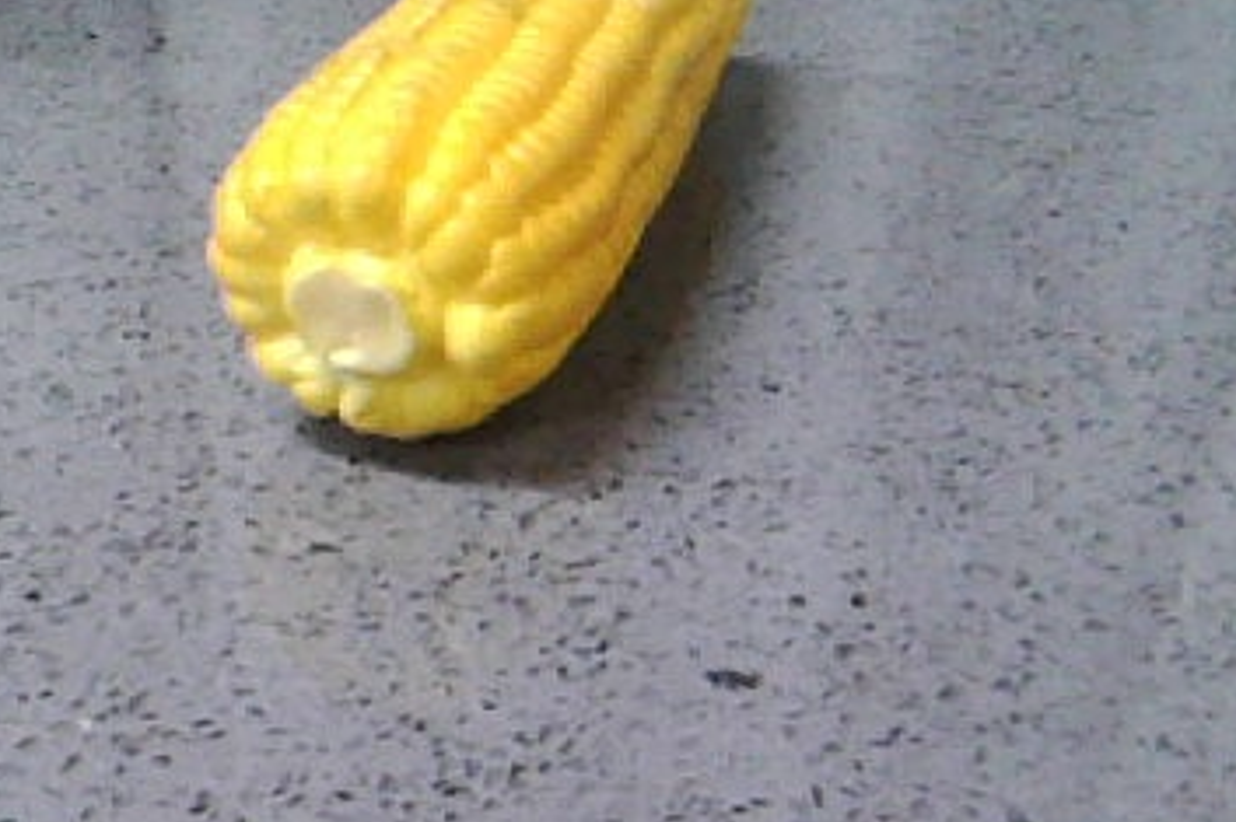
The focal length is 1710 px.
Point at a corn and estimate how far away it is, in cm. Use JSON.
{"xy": [484, 138], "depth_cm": 21.6}
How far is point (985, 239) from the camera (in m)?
0.291
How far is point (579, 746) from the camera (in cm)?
19.1
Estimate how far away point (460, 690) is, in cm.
19.7
